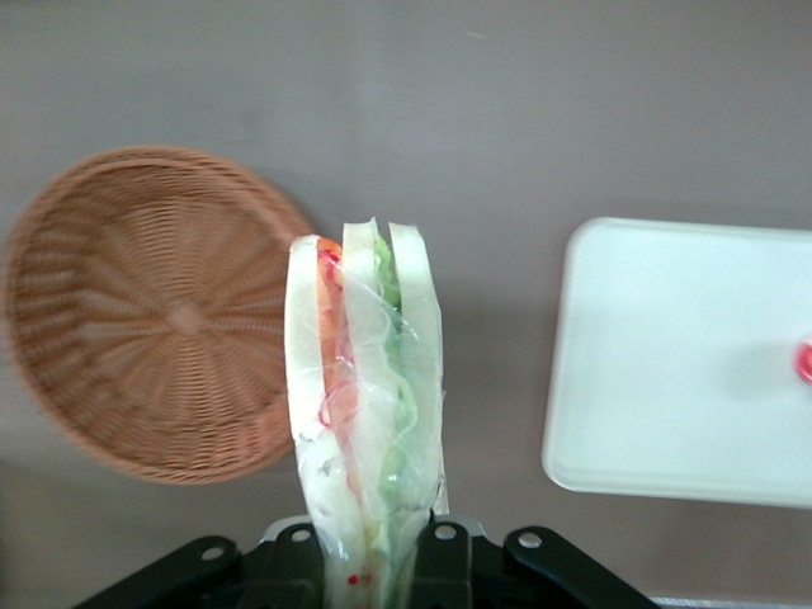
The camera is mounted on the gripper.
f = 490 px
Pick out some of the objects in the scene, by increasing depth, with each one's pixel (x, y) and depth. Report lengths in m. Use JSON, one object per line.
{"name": "brown wicker basket", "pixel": [145, 287], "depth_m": 0.452}
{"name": "white plastic tray", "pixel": [675, 376], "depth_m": 0.469}

